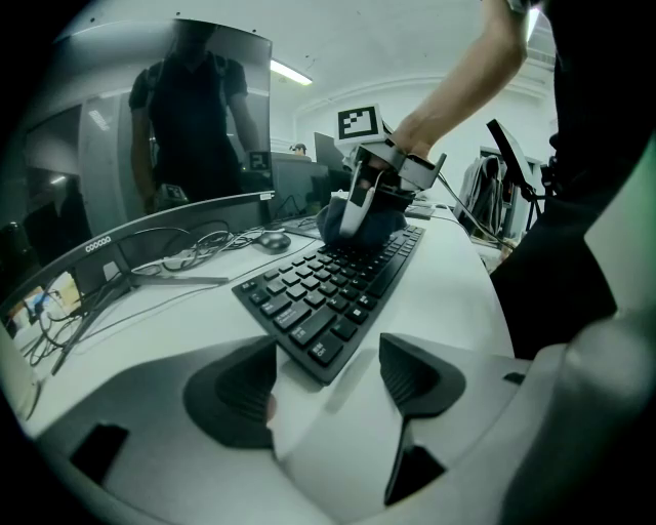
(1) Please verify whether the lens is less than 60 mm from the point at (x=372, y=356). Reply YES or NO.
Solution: NO.
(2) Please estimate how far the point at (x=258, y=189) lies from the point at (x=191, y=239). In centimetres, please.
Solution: 23.9 cm.
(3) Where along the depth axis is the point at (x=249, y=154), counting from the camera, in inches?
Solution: 9.3 in.
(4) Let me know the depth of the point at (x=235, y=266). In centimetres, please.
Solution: 25.0 cm.
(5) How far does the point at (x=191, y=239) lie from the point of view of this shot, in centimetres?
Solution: 31.7 cm.
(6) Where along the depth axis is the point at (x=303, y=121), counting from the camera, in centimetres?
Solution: 273.8 cm.
